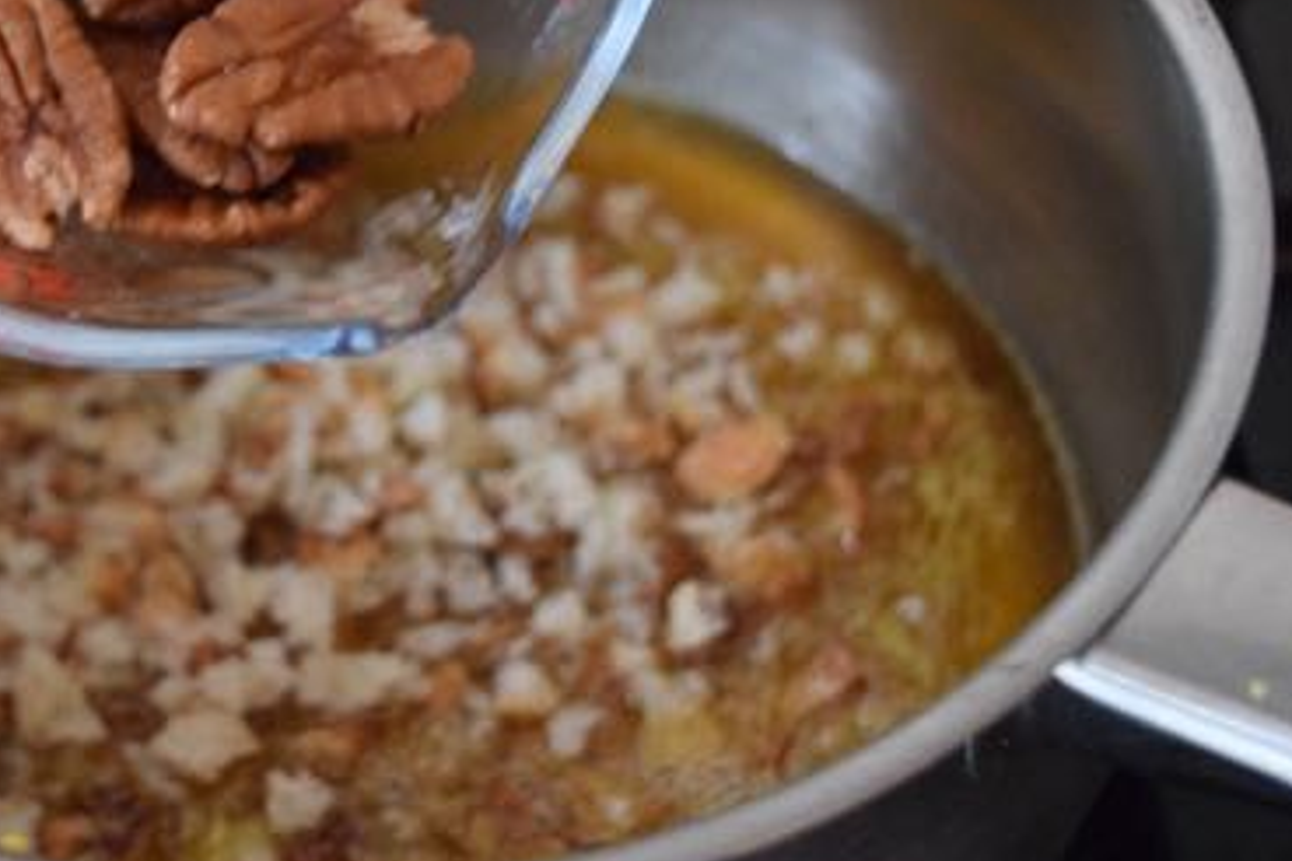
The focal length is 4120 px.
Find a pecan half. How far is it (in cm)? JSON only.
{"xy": [313, 61], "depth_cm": 42.0}
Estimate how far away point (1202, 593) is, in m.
0.373
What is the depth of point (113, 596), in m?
0.457
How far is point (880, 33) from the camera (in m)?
0.493
